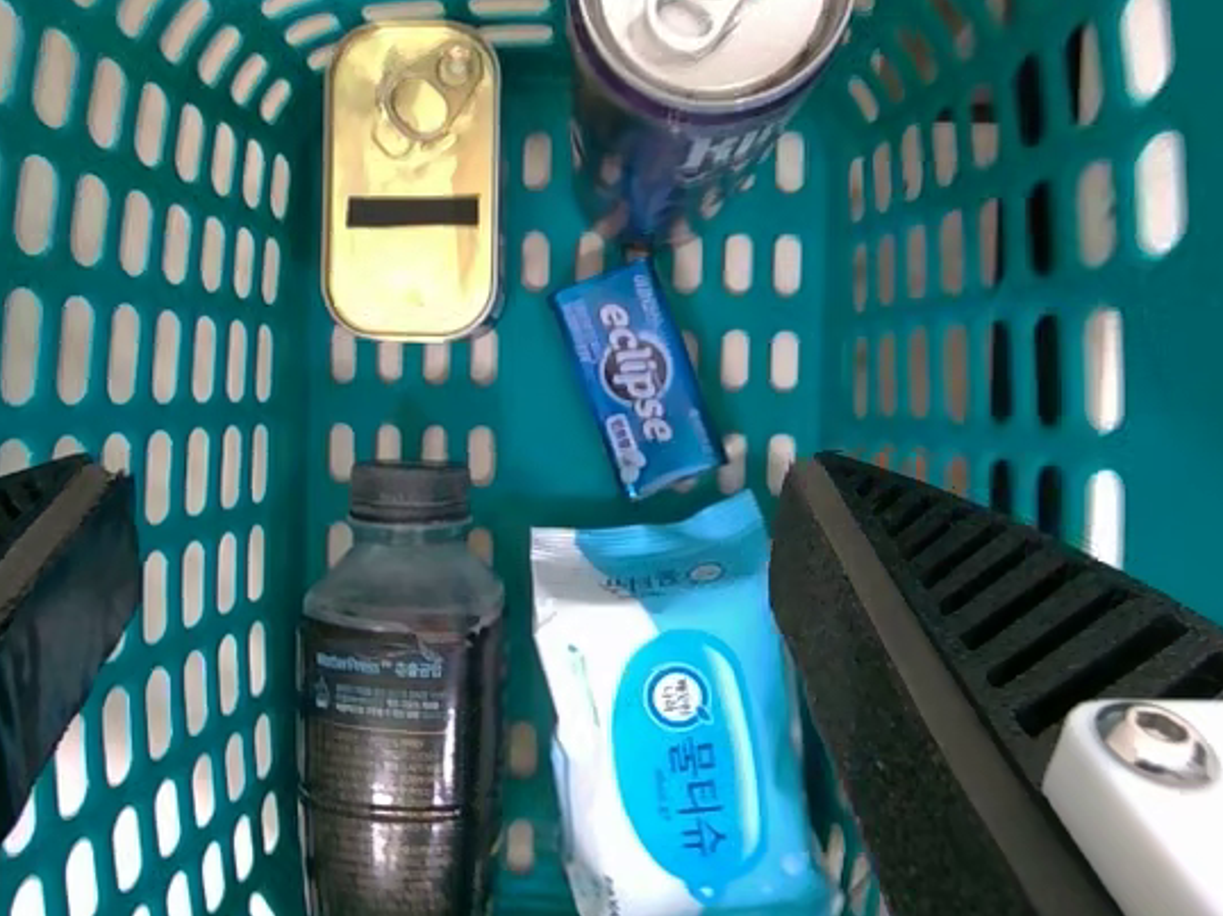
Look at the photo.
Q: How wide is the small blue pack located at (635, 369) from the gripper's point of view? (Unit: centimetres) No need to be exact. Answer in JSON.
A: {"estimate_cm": 4}
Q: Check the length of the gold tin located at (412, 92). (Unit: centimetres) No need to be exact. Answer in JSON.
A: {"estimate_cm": 10}
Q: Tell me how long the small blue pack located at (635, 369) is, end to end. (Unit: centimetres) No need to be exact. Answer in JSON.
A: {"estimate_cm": 7}
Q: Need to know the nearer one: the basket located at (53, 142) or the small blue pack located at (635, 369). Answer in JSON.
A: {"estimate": "basket"}
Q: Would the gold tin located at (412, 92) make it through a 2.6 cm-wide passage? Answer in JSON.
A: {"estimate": false}
